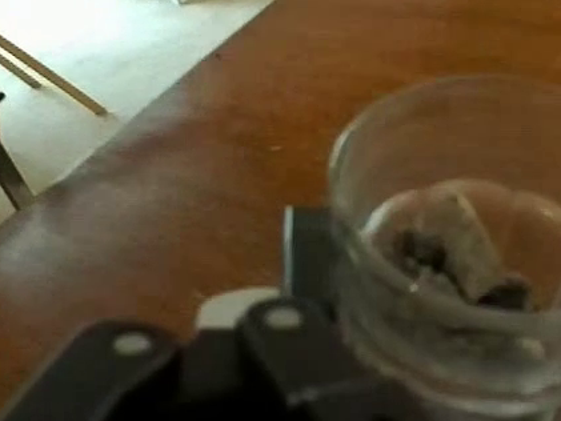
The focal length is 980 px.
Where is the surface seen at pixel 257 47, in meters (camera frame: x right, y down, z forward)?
(-0.012, -0.084, 0.501)

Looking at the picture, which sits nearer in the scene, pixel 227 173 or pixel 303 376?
pixel 303 376

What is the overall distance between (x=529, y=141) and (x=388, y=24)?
31.3 centimetres

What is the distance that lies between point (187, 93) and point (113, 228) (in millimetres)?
102

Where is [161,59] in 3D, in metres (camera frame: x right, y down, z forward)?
(-0.299, -0.384, 2.460)

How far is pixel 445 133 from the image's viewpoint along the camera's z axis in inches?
6.48

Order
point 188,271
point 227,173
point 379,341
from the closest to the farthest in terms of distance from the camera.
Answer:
point 379,341 < point 188,271 < point 227,173

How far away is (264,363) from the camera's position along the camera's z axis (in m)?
0.115

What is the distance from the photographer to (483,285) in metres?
0.161

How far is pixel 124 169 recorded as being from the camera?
17.69 inches

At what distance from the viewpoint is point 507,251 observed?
0.536 ft

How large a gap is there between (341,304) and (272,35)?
0.379m

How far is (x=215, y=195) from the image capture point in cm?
40.2

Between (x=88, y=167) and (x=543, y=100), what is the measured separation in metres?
0.329

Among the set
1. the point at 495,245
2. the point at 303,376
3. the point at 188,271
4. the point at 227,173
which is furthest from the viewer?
the point at 227,173

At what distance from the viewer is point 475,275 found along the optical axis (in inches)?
6.33

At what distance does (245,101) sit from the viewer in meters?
0.458

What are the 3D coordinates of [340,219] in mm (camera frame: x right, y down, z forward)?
(9, 1, 143)

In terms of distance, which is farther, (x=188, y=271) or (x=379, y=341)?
(x=188, y=271)

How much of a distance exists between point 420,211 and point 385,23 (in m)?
0.322

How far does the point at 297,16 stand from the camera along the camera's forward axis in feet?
1.683

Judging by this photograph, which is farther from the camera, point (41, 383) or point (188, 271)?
point (188, 271)

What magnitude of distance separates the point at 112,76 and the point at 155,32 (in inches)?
8.35
